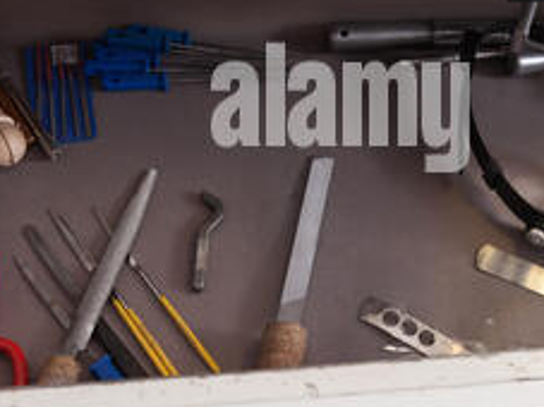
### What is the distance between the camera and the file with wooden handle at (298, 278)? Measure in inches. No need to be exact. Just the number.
38

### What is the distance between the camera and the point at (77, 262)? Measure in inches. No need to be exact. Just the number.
39

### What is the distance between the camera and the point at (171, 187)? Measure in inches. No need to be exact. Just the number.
40

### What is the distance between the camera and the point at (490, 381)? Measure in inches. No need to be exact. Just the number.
30

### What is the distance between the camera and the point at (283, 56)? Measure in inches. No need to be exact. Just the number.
44

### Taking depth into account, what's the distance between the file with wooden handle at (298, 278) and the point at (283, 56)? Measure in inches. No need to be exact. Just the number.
9

